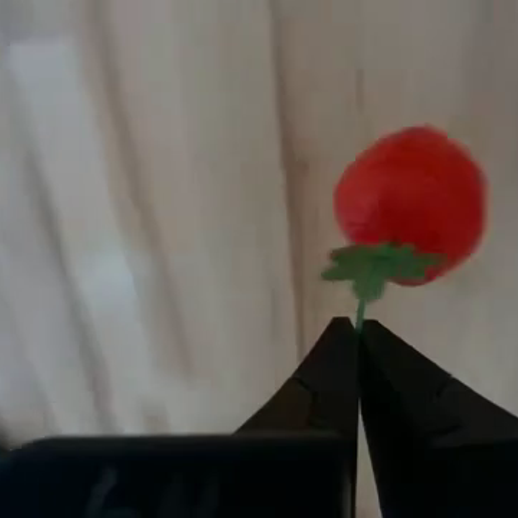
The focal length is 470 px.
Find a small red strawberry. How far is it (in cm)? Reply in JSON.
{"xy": [410, 192], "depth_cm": 11.2}
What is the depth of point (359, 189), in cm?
11.7
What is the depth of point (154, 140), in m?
0.201
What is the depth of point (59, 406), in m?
0.333
